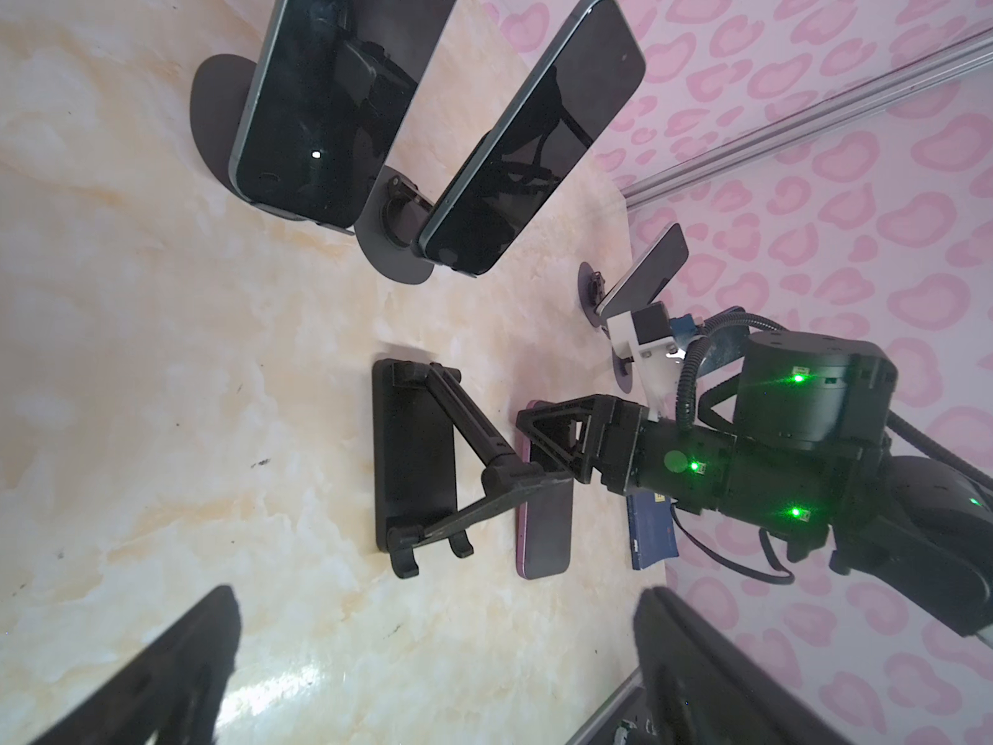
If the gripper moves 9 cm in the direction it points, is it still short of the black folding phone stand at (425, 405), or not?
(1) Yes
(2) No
(1) Yes
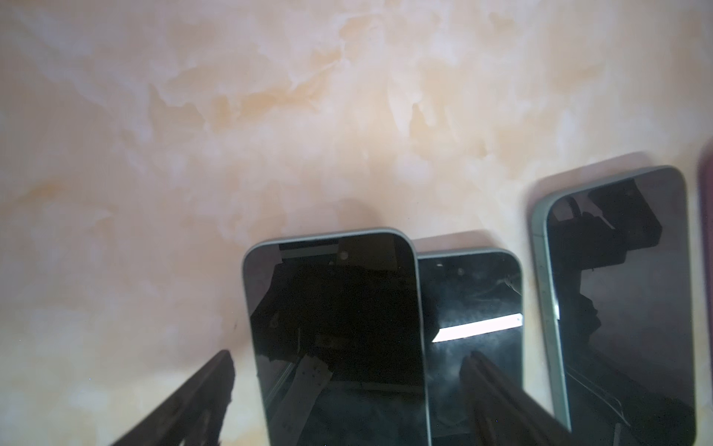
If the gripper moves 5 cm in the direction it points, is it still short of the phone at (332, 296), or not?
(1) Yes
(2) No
(2) No
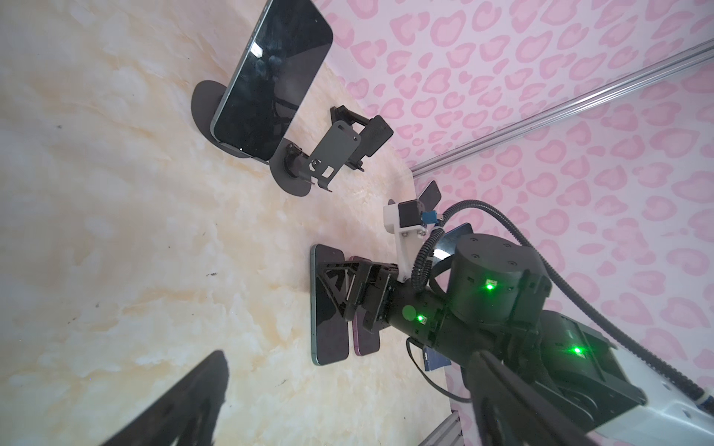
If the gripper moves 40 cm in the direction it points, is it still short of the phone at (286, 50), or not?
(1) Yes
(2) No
(2) No
